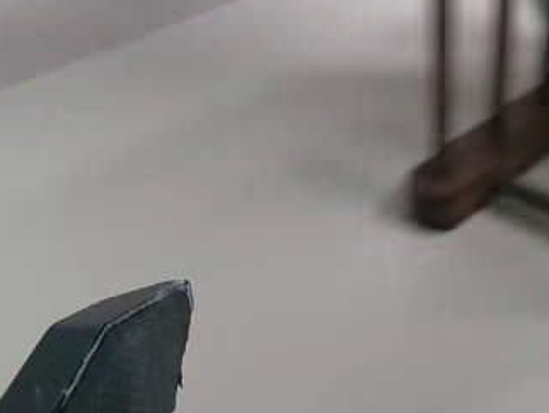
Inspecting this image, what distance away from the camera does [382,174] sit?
0.287 meters

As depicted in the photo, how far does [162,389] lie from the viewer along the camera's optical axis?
0.092 m

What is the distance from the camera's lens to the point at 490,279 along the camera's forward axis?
0.745ft

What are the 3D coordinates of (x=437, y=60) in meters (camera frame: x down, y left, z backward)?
(-0.052, -0.058, -0.236)

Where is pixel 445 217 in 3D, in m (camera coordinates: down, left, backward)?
(0.004, -0.065, -0.249)

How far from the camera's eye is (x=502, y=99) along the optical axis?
0.275 meters

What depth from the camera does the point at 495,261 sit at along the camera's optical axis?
23.3 centimetres

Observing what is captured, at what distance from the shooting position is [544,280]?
22.2cm

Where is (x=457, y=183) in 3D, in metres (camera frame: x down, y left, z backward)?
(-0.009, -0.070, -0.252)

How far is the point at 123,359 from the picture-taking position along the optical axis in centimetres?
7.9

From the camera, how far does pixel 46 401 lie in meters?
0.067

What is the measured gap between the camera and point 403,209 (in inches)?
10.48
